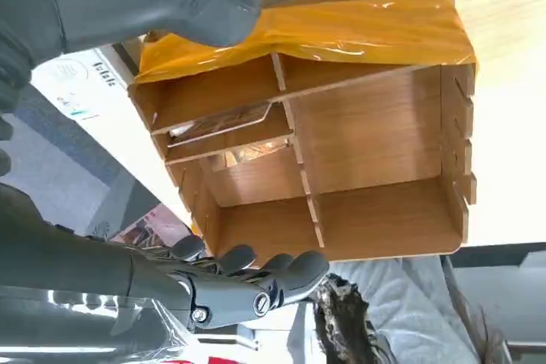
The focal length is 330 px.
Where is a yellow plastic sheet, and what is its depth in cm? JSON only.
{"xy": [331, 30], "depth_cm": 17.9}
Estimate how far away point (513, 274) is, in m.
2.37
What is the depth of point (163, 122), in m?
0.23
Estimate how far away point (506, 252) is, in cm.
229.5
